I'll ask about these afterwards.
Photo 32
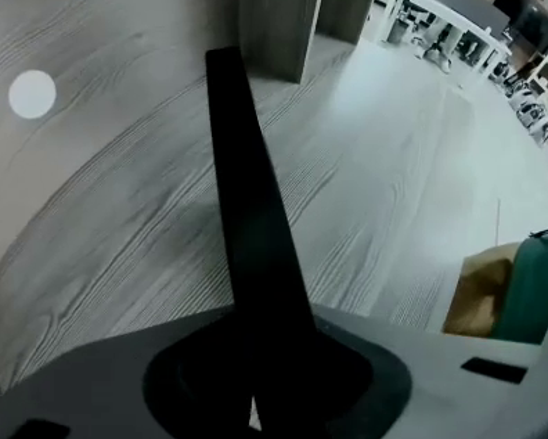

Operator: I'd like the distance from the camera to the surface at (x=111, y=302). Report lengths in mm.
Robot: 152 millimetres
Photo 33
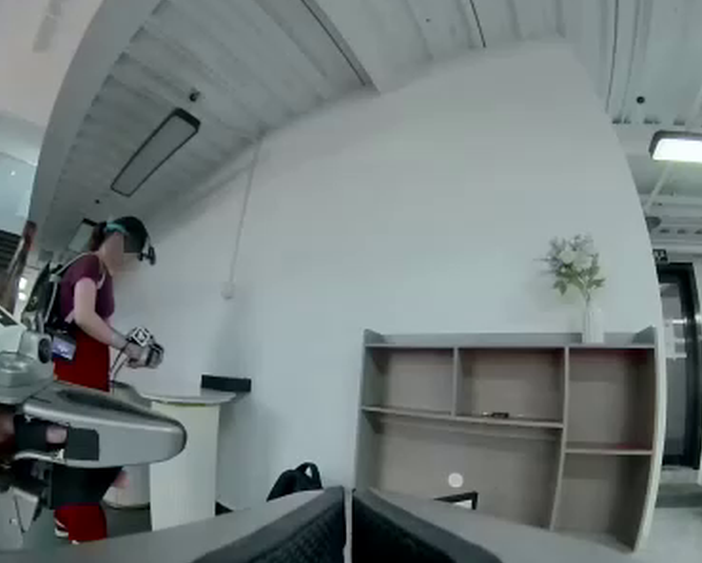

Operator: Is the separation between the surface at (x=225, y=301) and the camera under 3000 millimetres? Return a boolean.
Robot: true
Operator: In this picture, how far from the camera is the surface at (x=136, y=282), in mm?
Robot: 3026 millimetres
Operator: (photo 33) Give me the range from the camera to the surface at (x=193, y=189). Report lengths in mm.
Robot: 2817 millimetres
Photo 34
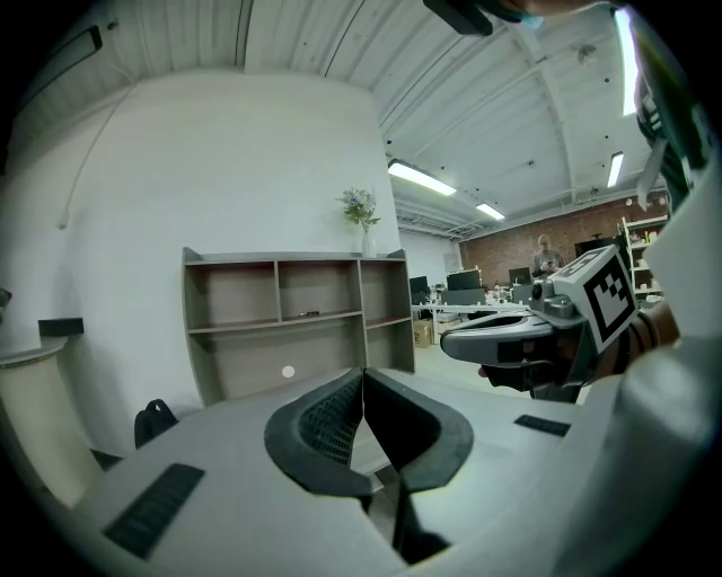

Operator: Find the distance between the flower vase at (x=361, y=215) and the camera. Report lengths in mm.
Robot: 729 millimetres
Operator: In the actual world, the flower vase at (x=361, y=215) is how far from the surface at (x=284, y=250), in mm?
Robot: 375 millimetres
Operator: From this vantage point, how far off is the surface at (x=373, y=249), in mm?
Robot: 791 millimetres
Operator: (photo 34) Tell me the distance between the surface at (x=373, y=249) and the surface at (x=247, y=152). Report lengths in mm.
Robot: 834 millimetres
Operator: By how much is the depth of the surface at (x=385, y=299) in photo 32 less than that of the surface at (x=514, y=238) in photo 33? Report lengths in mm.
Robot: 850 millimetres
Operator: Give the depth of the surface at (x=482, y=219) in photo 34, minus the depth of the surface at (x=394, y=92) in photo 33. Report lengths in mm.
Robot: 2534 millimetres
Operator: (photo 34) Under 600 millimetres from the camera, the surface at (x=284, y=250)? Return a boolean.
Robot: false
